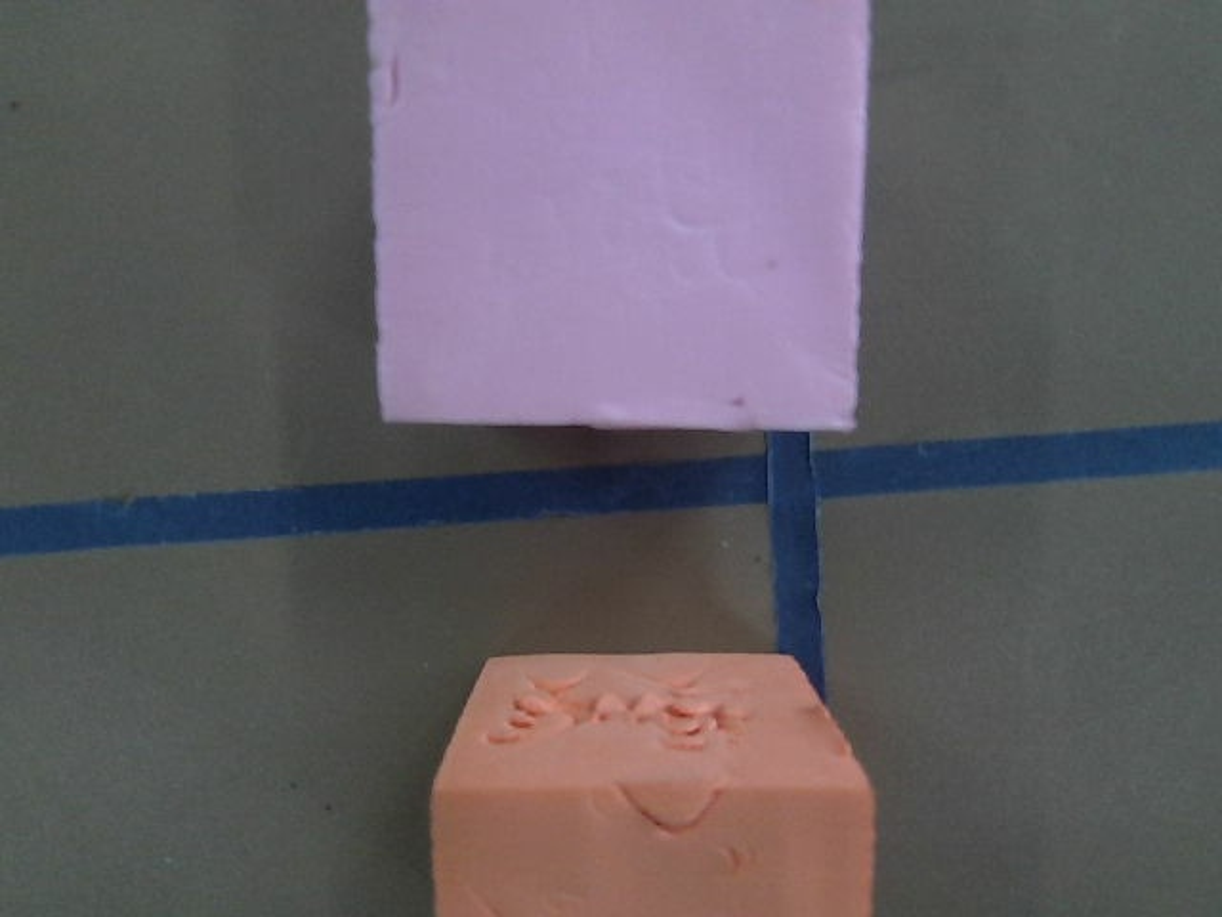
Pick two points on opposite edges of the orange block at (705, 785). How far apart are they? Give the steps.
Physical span ≈ 6.1 cm
Opposite edges: (436, 785), (867, 785)
Span in pixels = 867 − 436 = 431 px
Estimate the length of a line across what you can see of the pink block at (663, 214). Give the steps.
Physical span ≈ 6.2 cm
Opposite edges: (375, 214), (860, 214)
Span in pixels = 860 − 375 = 485 px
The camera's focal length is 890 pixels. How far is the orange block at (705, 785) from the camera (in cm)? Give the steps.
Distance from the camera = focal length × physical span ÷ span in pixels = 890 × 6.1 ÷ 431 = 12.6 cm
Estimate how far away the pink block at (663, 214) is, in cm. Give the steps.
Distance from the camera = focal length × physical span ÷ span in pixels = 890 × 6.2 ÷ 485 = 11.4 cm
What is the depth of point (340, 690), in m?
0.180
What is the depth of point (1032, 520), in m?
0.178
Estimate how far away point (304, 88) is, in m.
0.167
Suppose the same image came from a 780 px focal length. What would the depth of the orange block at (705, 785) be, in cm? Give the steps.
Distance from the camera = focal length × physical span ÷ span in pixels = 780 × 6.1 ÷ 431 = 11.0 cm
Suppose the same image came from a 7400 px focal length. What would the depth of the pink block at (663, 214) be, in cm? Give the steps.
Distance from the camera = focal length × physical span ÷ span in pixels = 7400 × 6.2 ÷ 485 = 94.6 cm
